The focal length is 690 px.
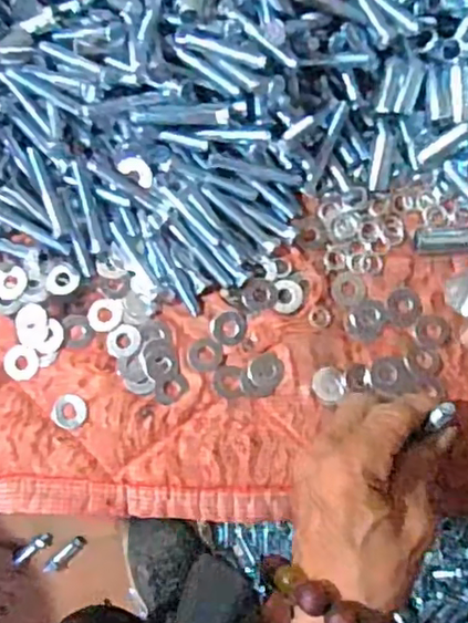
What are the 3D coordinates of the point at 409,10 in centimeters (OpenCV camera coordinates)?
(10.1, -17.4, 42.2)

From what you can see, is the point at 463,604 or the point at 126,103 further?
the point at 463,604

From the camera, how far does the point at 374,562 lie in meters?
0.342

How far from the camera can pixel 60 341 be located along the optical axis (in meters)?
0.431

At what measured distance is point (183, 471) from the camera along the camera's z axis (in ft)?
1.350

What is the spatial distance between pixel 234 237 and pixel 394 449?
0.160 m

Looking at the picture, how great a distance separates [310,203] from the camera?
445mm

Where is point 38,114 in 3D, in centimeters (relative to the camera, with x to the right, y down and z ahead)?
(-11.8, -11.7, 41.5)

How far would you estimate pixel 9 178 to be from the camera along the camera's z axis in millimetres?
422

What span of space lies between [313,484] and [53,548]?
58.6cm

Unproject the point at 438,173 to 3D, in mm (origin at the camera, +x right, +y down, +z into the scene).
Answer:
(125, -84, 440)

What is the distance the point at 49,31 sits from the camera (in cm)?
43.3

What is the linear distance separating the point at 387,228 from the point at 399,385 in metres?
0.098

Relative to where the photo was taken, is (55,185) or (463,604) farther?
(463,604)

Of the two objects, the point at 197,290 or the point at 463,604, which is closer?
the point at 197,290

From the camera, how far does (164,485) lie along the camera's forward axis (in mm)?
411

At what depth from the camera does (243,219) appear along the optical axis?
1.410ft

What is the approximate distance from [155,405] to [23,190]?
156 millimetres

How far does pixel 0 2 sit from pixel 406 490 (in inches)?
14.91

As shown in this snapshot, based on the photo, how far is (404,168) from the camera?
44.5cm

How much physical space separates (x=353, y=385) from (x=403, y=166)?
0.461 feet
